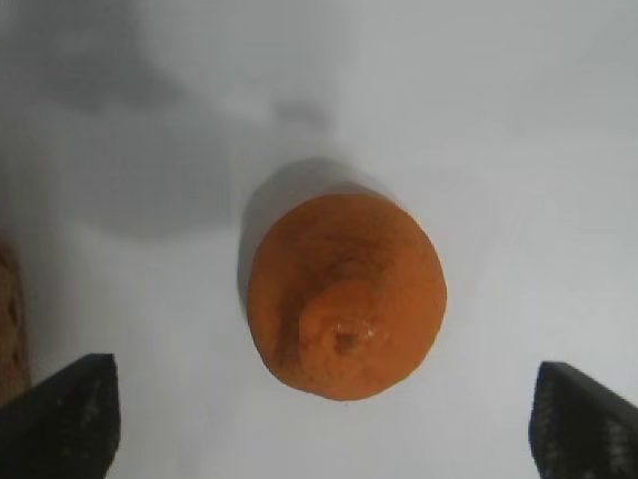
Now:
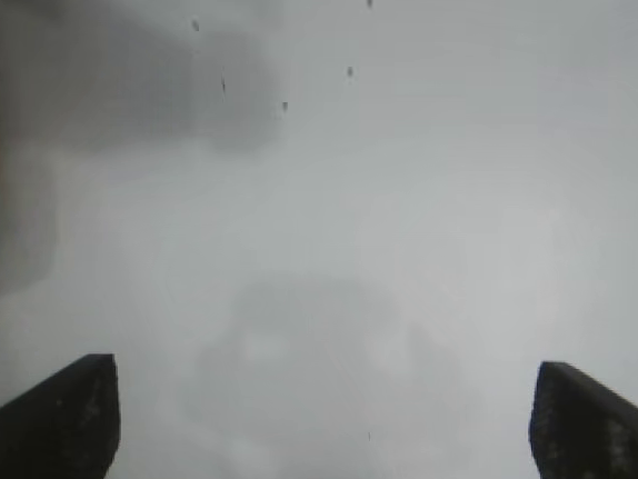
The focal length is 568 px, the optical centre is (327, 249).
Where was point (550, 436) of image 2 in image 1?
on the gripper
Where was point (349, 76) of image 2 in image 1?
out of view
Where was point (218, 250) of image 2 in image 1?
out of view
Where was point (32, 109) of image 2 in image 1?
out of view
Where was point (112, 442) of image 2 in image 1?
on the gripper
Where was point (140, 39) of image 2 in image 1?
out of view
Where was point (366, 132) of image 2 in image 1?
out of view
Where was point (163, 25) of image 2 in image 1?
out of view
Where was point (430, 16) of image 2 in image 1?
out of view
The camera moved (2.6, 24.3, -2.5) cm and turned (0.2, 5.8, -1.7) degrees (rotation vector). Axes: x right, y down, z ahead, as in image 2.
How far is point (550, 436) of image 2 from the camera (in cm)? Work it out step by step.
Match in image 1: it moves with the camera, so can't triangulate
Depth ≈ 11.4 cm
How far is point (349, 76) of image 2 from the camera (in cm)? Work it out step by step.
Match in image 1: out of view, so can't triangulate
Depth ≈ 26.2 cm
